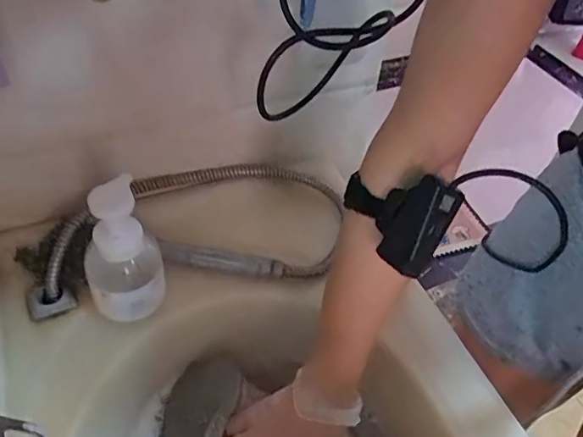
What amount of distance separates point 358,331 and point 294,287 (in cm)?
14.1

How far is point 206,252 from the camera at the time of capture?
0.573 m

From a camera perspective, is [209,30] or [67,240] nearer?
[209,30]

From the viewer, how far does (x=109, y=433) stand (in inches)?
19.64

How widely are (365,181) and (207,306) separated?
9.53 inches

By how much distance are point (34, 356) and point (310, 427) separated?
10.27 inches

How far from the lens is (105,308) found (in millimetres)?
482

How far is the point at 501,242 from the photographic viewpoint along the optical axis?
0.540 meters

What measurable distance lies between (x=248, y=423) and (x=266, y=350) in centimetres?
10.6

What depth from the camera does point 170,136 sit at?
550 millimetres

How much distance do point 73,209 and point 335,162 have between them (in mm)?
339

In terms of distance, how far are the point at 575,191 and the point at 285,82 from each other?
0.308 meters

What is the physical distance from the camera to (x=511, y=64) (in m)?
0.320

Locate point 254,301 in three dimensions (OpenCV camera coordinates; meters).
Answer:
(-0.040, 0.091, 0.563)

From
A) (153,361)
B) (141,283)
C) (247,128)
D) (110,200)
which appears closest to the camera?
(110,200)

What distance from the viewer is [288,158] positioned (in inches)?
26.45

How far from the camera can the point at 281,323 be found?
57.9 cm

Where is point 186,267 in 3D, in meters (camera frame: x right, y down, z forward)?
(-0.114, 0.052, 0.553)

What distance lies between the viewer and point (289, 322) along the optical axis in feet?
1.908

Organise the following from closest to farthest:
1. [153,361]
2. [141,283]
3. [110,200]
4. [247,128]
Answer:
[110,200] < [141,283] < [153,361] < [247,128]

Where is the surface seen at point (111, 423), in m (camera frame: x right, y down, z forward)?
(-0.175, 0.200, 0.500)

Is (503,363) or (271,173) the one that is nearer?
(503,363)

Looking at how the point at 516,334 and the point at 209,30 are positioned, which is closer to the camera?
the point at 209,30
